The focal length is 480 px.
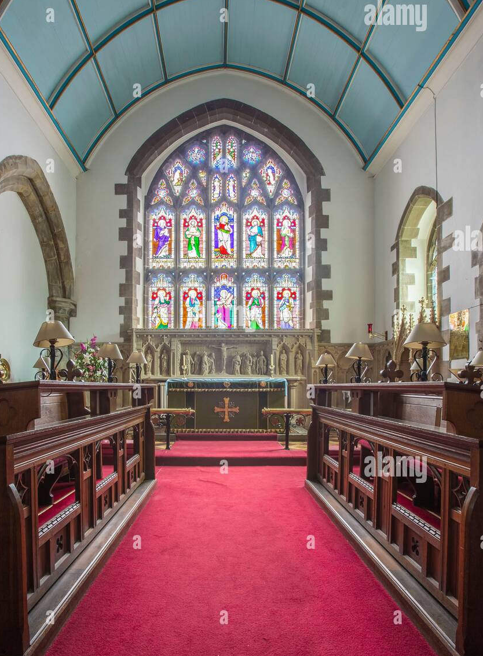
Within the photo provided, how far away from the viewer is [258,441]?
22.7 feet

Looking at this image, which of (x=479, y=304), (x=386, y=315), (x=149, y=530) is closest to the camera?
(x=149, y=530)

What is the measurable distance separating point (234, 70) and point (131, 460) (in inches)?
350

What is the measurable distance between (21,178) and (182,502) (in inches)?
232

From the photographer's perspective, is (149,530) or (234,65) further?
(234,65)

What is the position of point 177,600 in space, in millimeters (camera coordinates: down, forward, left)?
(1254, 2161, 295)

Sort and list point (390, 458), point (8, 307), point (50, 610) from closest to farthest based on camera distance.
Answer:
point (50, 610) → point (390, 458) → point (8, 307)

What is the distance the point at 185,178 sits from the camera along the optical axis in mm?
10374

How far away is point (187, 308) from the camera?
1005cm

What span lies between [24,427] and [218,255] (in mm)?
8270

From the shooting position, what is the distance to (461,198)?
20.9 ft

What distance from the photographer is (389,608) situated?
214 centimetres

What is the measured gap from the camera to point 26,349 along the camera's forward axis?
793 centimetres

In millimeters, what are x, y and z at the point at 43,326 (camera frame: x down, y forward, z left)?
(-8, 3570, 1489)

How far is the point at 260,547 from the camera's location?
2886mm

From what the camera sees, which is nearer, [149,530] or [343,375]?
[149,530]

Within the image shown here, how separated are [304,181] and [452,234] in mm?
4418

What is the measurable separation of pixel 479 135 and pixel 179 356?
5.97 m

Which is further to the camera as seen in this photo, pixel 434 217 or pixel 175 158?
pixel 175 158

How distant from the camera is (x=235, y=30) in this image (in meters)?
9.19

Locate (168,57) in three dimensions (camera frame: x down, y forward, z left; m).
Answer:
(-5.13, 9.28, 1.39)

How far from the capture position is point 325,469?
4.34 metres

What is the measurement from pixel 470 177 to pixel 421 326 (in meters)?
3.33
